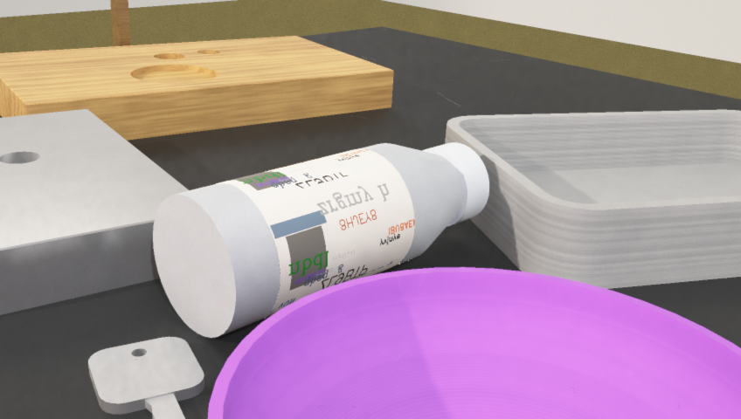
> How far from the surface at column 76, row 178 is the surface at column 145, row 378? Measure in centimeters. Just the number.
10.8
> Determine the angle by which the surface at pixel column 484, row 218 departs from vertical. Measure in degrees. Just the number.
0
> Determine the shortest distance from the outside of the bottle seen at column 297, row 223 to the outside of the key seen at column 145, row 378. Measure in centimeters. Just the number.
0.7
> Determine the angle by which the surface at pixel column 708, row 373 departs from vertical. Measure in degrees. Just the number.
14
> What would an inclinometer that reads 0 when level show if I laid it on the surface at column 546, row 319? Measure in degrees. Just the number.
69
